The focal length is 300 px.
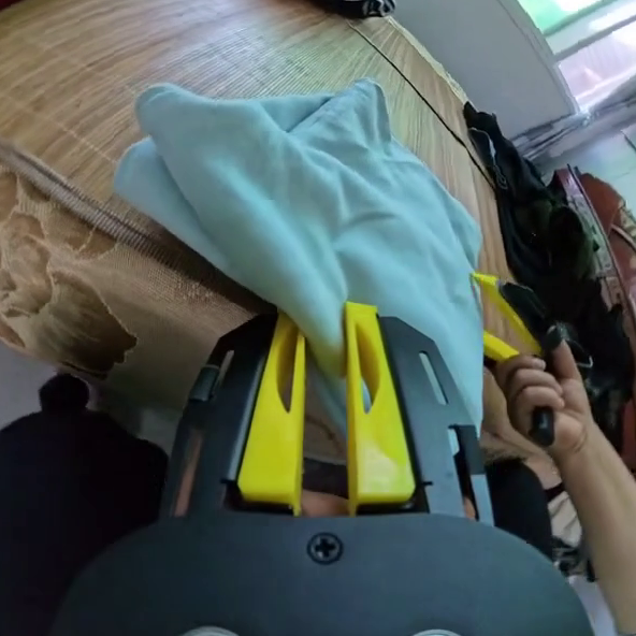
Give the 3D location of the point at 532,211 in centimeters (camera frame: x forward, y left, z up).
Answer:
(120.9, -105.8, 52.8)

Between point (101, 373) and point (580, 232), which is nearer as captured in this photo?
point (101, 373)

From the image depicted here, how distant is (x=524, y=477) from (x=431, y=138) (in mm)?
1163

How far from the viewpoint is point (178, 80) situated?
1.107 feet

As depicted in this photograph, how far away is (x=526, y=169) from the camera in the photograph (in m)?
1.247

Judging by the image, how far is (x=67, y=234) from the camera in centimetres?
23.9

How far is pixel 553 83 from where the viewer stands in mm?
2222

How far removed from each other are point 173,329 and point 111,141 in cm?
23.0

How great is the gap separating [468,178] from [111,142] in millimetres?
1187

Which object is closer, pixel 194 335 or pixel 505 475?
pixel 194 335

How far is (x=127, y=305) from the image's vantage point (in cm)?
28.4

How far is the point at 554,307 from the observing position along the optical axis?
104.7cm

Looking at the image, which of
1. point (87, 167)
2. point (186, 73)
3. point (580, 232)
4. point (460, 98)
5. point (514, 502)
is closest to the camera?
point (87, 167)

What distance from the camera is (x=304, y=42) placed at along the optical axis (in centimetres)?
59.7

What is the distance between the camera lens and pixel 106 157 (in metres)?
0.255

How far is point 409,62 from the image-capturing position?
1.175 metres

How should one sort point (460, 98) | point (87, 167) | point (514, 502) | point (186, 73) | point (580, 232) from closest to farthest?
point (87, 167) → point (186, 73) → point (514, 502) → point (580, 232) → point (460, 98)

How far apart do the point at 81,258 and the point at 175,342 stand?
0.139 metres

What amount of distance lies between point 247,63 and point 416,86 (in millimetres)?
972

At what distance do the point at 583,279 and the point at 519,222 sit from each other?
40.7 centimetres

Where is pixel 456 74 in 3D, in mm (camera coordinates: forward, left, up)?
(2553, -1561, 2786)

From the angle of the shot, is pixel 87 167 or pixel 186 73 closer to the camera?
pixel 87 167

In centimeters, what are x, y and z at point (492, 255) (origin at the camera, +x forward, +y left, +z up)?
(93.3, -60.8, 21.9)
